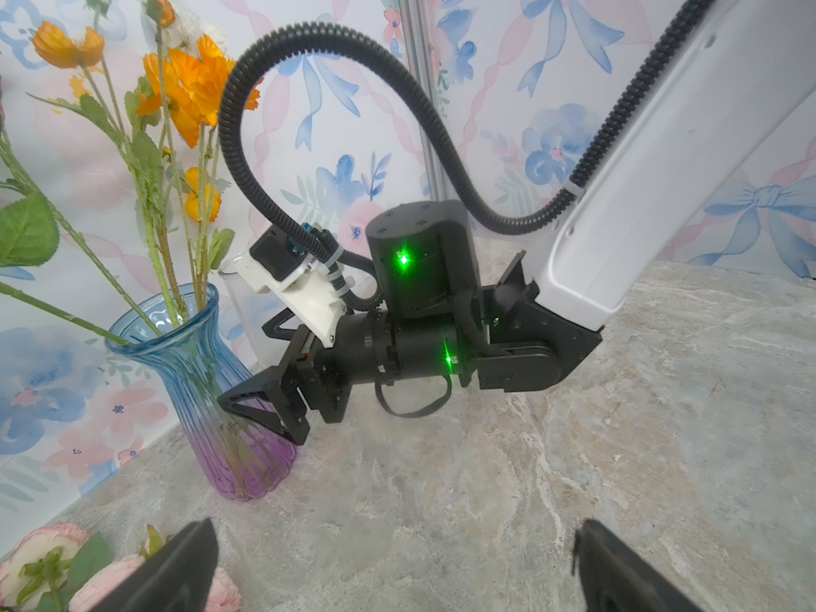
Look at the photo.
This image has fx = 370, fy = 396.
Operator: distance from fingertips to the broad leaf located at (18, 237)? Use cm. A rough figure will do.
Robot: 29
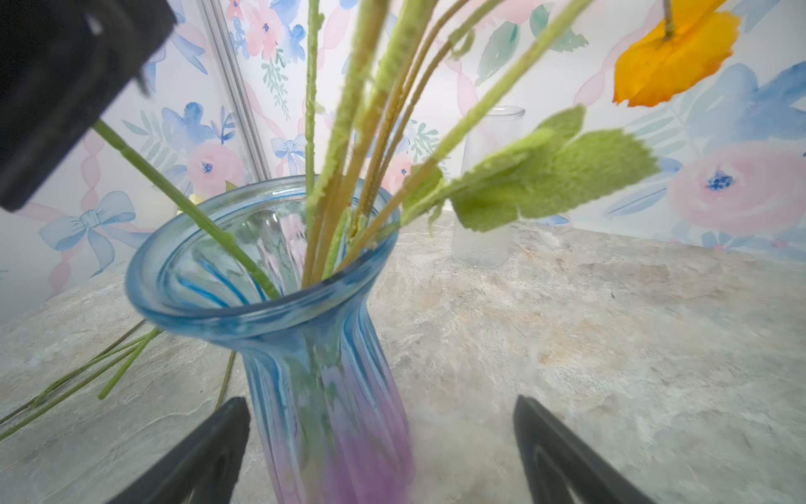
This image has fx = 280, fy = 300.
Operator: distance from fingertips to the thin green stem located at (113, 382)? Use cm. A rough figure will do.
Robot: 34
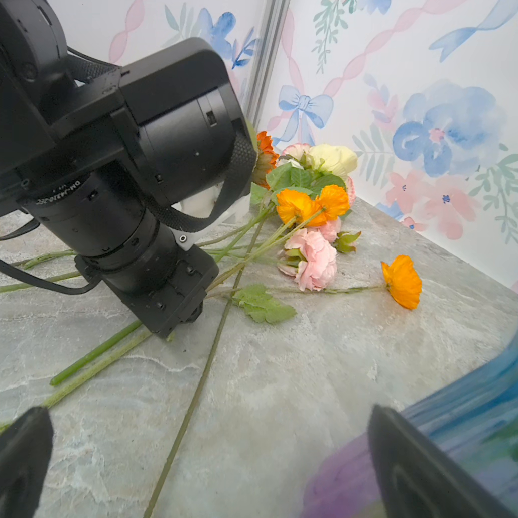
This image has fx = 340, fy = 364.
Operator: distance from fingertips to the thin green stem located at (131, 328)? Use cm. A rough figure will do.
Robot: 24
